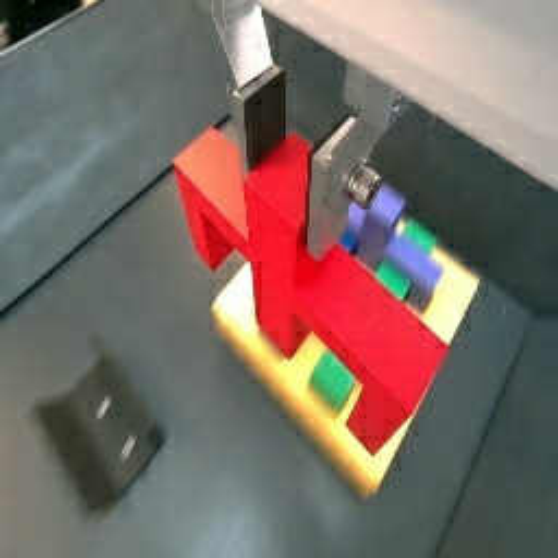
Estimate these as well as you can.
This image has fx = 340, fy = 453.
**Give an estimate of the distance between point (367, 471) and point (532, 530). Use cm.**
14.9 centimeters

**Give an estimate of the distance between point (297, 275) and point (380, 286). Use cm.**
3.9 centimeters

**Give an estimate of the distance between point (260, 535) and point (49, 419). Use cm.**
25.0 centimeters

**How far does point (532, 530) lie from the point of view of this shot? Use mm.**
307 millimeters

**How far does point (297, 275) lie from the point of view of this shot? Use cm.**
15.5 centimeters

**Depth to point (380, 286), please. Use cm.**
15.7 centimeters

